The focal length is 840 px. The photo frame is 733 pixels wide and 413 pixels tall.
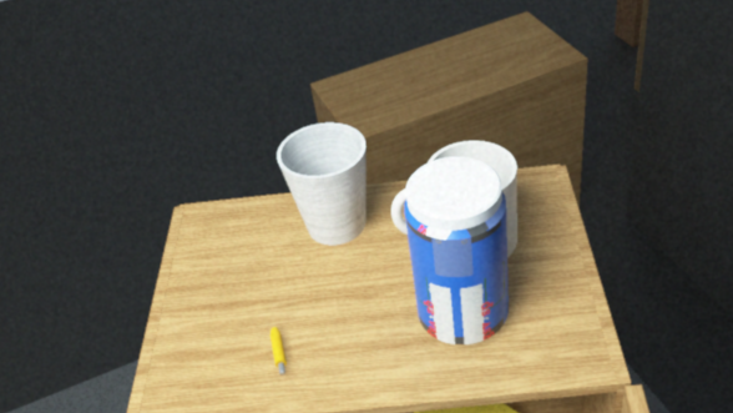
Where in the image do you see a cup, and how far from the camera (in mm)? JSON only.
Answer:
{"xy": [332, 194], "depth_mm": 794}

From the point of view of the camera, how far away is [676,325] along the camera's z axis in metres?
2.515

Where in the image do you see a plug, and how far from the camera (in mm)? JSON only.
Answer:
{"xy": [278, 349], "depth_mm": 743}

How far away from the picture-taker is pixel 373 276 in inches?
31.88

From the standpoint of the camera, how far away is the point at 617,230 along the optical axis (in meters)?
2.851

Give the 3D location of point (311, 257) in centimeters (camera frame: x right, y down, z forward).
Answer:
(-5.5, 5.1, 84.1)

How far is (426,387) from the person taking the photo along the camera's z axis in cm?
70.4

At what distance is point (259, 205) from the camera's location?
2.992ft

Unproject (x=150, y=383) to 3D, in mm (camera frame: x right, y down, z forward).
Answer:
(-190, 156, 747)

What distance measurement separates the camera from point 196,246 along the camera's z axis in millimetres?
875

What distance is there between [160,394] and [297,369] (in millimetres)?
120

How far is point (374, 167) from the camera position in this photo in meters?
2.406

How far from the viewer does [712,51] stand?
2182 millimetres
